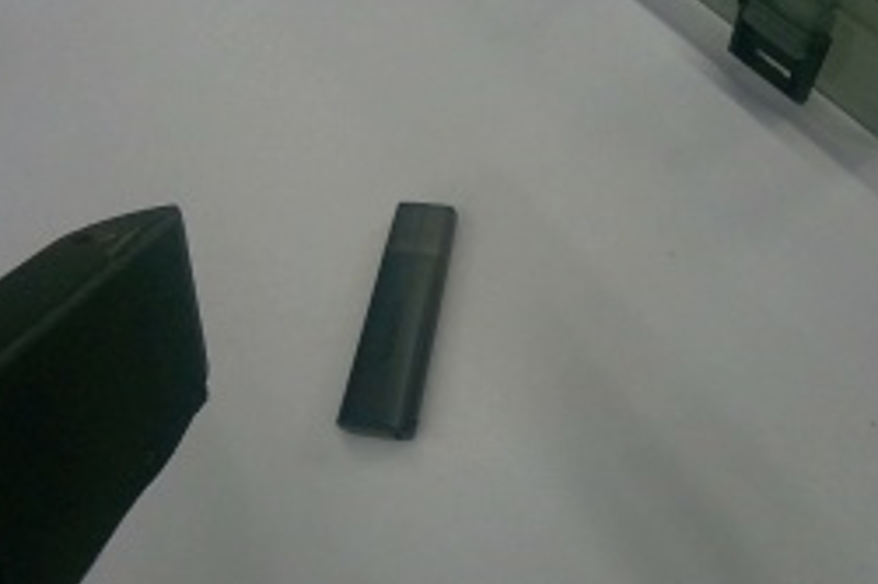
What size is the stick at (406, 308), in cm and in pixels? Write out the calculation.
Physical span ~ 6.1 cm
Endpoints: (375, 434), (432, 203)
Apparent span = sqrt((432 - 375)**2 + (434 - 203)**2) = 238 px
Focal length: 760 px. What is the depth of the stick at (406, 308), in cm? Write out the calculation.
Distance from the camera = focal length * physical span / apparent span = 760 * 6.1 / 238 = 19.5 cm
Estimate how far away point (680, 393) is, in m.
0.177
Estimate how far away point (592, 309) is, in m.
0.190
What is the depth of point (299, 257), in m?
0.204
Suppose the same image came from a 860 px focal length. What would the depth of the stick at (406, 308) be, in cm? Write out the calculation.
Distance from the camera = focal length * physical span / apparent span = 860 * 6.1 / 238 = 22.0 cm
